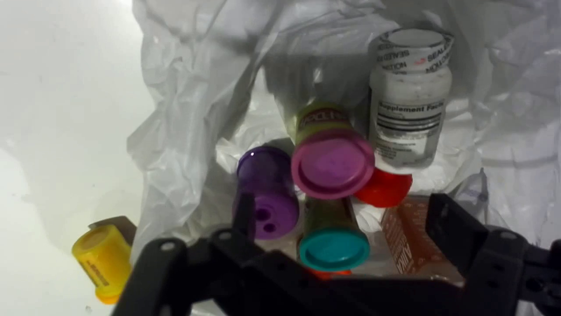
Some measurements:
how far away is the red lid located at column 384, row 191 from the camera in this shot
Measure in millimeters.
Its depth is about 228 mm.
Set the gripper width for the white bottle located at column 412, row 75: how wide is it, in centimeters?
Somewhere near 4.1 cm.
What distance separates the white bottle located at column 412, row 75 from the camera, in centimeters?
Its depth is about 17.4 cm.
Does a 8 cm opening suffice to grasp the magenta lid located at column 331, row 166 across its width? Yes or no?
yes
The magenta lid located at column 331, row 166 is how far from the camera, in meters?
Around 0.196 m.
